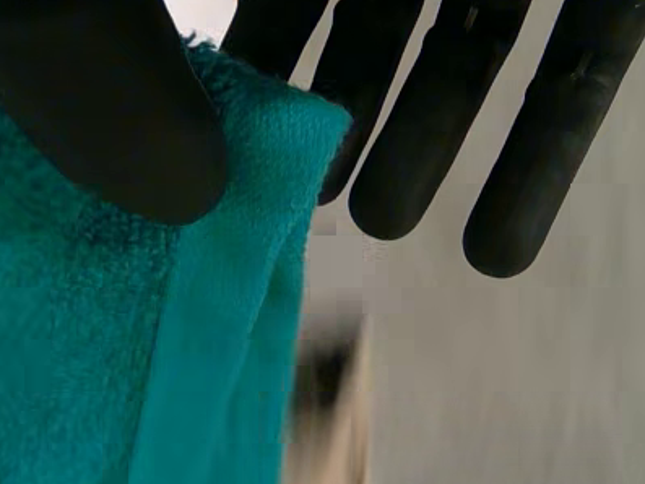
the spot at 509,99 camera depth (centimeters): 57.0
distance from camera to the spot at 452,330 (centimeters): 60.9
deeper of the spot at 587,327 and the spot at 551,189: spot at 587,327
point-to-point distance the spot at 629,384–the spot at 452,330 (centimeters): 16.0
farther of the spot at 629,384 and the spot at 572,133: spot at 629,384
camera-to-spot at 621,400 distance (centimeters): 57.4
